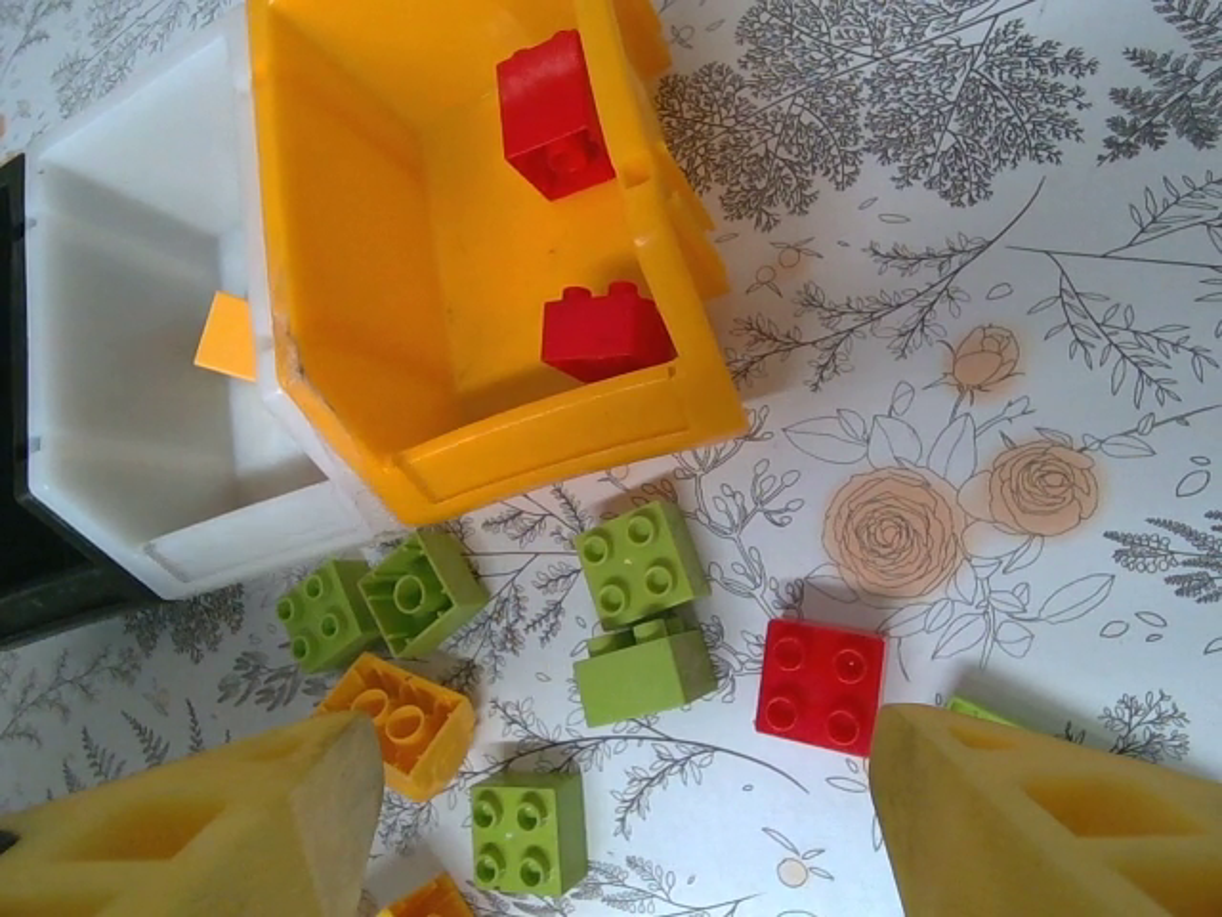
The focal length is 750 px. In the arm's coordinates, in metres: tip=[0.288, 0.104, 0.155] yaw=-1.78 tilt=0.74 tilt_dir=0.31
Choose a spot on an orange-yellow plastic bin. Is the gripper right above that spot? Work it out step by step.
Orange-yellow plastic bin: pixel (382, 268)
Spot straight below the gripper: (810, 662)
Error right in the image ≈ -0.134 m
Error up in the image ≈ 0.133 m
Image right, in the arm's axes = (cos(yaw), sin(yaw)) = (cos(-1.78), sin(-1.78)) = (-0.208, -0.978)
Image up, in the arm's axes = (-sin(yaw), cos(yaw)) = (0.978, -0.208)
Move = error right * image right + error up * image up = -0.134 * (-0.208, -0.978) + 0.133 * (0.978, -0.208) = (0.158, 0.103) m
Goal = tip + move = (0.288, 0.104) + (0.158, 0.103) = (0.446, 0.207) m
Length of the move = sqrt(0.158^2 + 0.103^2) = 0.189 m
Lined up (within 0.02 m)? 0.189 >= 0.02, so no
